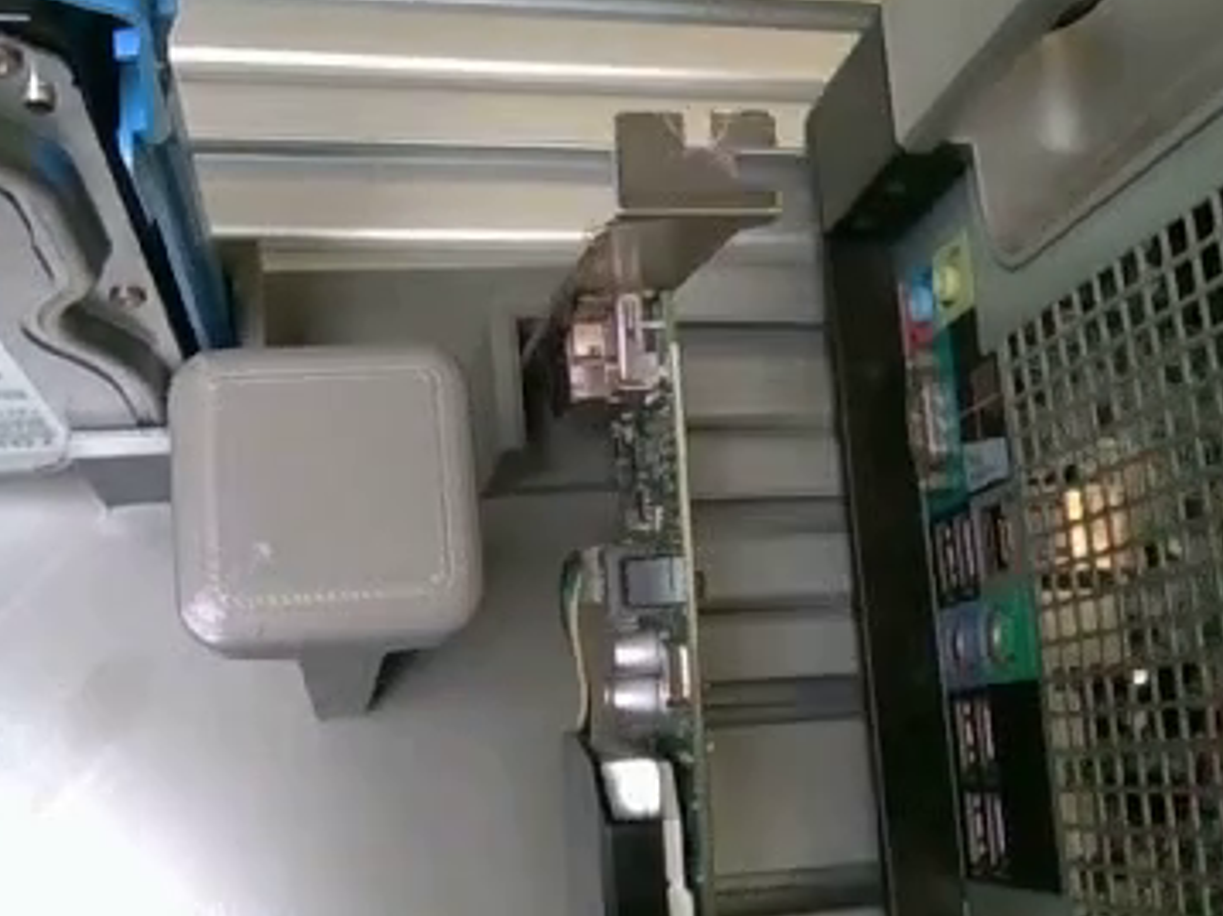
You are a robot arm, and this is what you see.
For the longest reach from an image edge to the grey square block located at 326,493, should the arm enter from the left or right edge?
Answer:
right
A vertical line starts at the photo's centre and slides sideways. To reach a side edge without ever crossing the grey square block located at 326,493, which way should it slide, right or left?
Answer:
right
